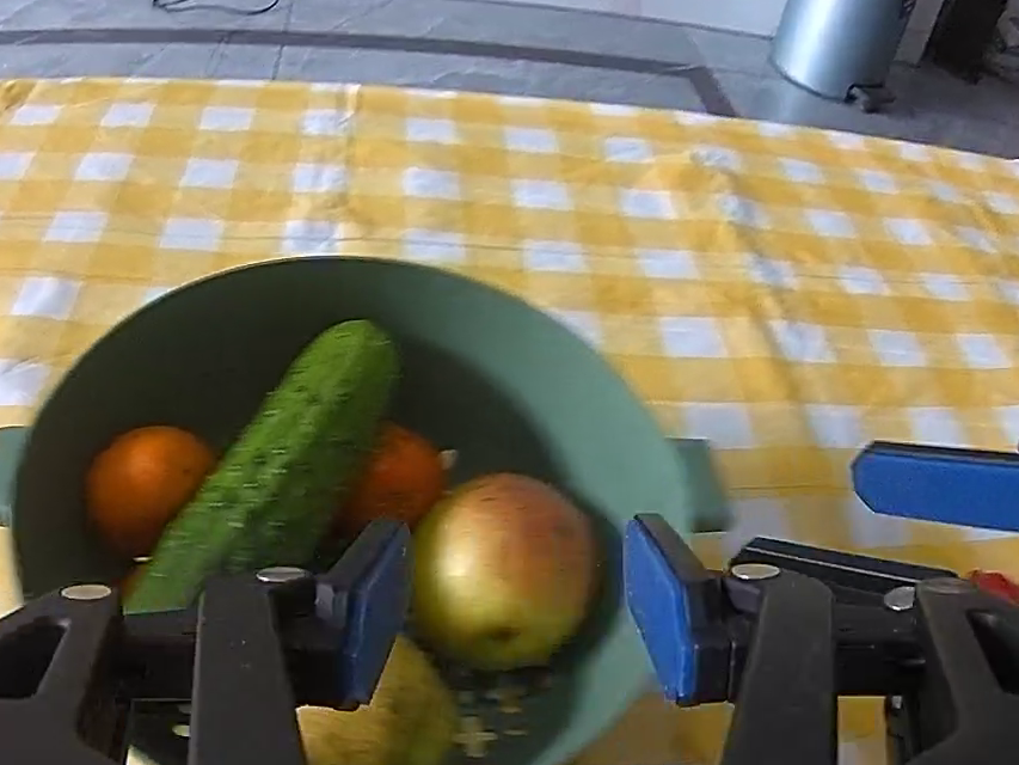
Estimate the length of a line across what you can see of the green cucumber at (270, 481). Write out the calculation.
True size ~ 3.7 cm
Endpoints: (228, 449), (328, 525)
Apparent size = sqrt((328 - 228)**2 + (525 - 449)**2) = 126 px
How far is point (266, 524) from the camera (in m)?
0.238
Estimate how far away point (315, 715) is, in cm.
21.0
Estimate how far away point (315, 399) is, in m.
0.273
